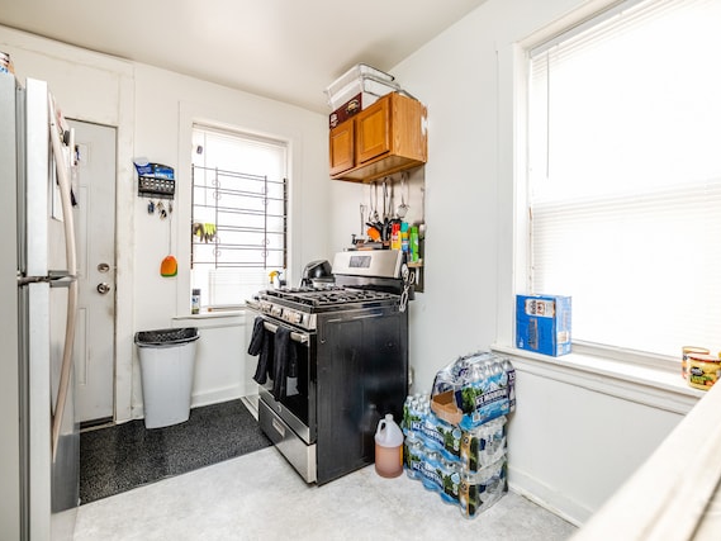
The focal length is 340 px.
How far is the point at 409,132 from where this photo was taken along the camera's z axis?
2338 mm

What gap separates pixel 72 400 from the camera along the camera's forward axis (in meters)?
1.54

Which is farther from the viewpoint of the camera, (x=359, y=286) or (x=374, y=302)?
(x=359, y=286)

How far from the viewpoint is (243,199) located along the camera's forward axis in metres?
3.31

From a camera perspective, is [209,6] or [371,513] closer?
[371,513]

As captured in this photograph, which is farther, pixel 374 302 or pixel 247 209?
pixel 247 209

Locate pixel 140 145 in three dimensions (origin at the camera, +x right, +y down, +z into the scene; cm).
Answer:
(-174, -100, 277)

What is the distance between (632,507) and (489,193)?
6.10 feet

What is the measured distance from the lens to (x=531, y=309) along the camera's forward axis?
1.77 m

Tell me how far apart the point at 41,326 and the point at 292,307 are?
1.20 m

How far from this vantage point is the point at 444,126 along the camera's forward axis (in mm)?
2287

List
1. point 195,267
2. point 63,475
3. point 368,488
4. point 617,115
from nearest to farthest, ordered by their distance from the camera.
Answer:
point 63,475 < point 617,115 < point 368,488 < point 195,267

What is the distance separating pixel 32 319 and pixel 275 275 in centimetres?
244

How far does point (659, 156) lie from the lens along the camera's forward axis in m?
1.47

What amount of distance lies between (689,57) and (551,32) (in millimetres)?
648

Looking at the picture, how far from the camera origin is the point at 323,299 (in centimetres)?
206

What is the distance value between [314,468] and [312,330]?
2.49ft

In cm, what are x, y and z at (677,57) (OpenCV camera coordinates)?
(134, -90, 141)

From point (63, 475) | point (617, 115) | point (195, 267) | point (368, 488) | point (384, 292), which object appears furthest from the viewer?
point (195, 267)

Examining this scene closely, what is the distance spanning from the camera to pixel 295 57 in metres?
2.60

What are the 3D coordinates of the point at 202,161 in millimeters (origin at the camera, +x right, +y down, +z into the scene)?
(-1420, -982, 3125)

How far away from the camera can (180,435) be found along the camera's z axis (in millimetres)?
2484

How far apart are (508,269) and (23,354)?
1.99 metres
